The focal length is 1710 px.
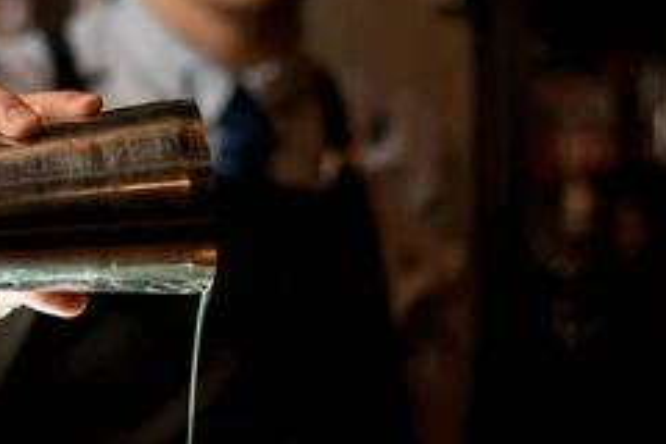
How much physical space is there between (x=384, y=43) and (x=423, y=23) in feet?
0.24

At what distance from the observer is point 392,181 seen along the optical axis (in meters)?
2.80

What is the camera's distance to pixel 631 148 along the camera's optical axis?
8.77 ft

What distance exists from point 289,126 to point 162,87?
0.22m

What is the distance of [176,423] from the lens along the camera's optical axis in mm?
2027

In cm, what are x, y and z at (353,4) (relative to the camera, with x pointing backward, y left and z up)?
(-297, -3, 37)

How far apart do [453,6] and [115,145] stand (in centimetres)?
182

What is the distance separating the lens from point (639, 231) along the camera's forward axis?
2616 mm

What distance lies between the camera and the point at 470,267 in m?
2.80

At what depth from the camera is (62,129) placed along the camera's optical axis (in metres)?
1.14

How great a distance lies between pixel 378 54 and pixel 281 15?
75 cm

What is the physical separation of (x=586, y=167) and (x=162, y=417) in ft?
2.88

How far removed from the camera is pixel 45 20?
9.23 feet

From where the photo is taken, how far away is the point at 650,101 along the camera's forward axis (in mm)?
2759

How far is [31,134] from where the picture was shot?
3.72 ft

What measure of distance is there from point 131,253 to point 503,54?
150 cm

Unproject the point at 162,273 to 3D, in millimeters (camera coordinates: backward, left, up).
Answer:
(-1147, 114, -34)

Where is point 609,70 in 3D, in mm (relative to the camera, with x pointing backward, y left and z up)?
(-2741, -426, 234)
